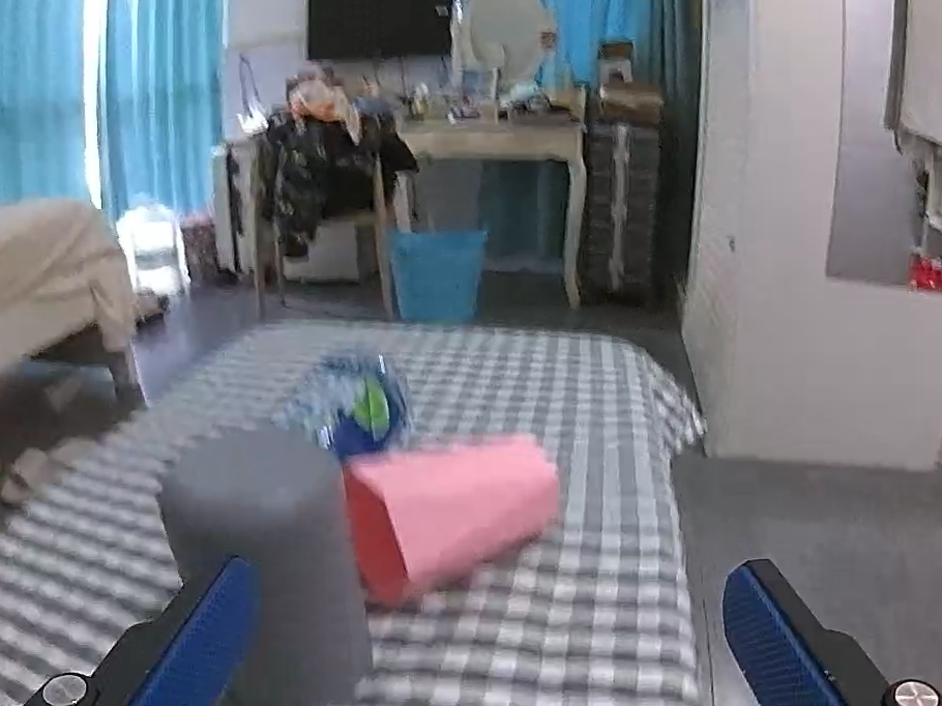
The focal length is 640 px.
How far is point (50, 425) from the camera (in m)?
1.49
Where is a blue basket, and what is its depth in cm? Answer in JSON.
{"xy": [437, 274], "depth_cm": 213.3}
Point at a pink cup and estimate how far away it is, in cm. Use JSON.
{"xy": [458, 518], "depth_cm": 27.6}
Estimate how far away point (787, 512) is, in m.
1.21
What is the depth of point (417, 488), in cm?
27.2
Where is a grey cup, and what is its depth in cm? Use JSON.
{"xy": [271, 569], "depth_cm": 19.4}
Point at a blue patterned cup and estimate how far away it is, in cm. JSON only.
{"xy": [359, 404], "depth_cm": 34.2}
